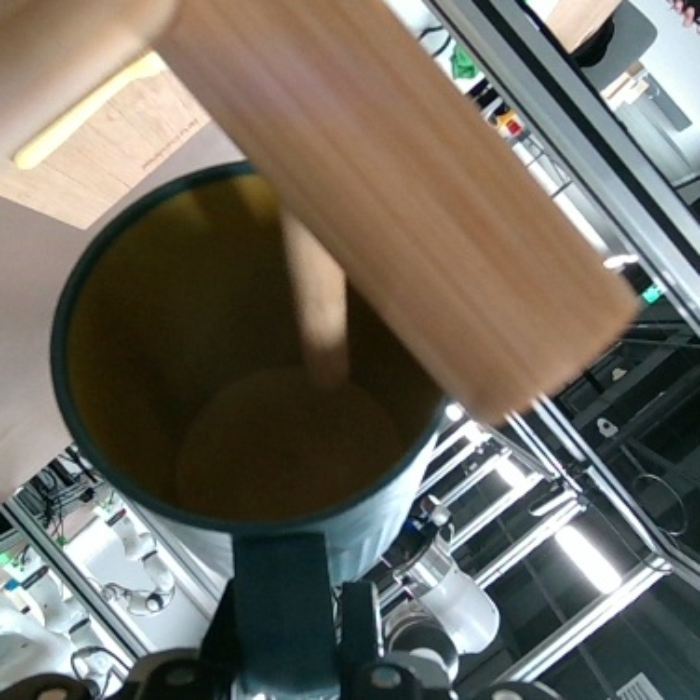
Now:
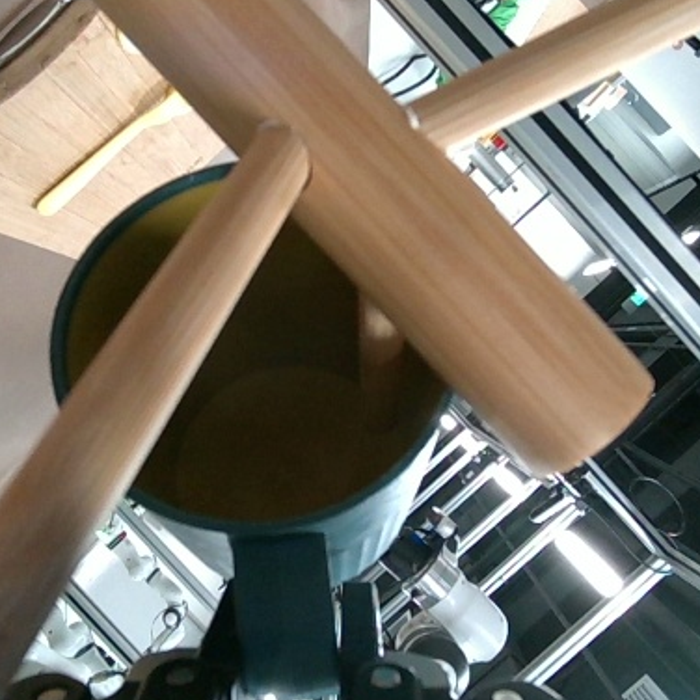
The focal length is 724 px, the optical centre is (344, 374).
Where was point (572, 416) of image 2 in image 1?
[524, 340]
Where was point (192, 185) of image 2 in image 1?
moved
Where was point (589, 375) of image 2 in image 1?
[548, 282]
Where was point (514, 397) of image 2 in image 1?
[447, 311]
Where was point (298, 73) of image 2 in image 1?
out of view
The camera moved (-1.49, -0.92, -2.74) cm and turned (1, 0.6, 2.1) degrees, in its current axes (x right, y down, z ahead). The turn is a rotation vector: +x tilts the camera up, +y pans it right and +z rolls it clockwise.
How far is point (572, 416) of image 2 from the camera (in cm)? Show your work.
Match in image 1: (524, 340)
Lens distortion: small
With the camera's turn undone = (524, 340) rotated by (-1, -0.6, -2.1) degrees = (515, 346)
Shift in y = 346 - 416 = -70 px
Pixels from centre = 346 - 374 = -28 px
Depth = (focal length × move down - pixels from centre × move ahead) / shift = (724 × (-0.92) - (-28) × (-2.74)) / (-70) = (-666.08 - 76.72) / (-70) = -742.8 / (-70) = 10.6 cm
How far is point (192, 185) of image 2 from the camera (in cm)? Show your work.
Match in image 1: it moved, so can't triangulate
Depth ≈ 14.0 cm
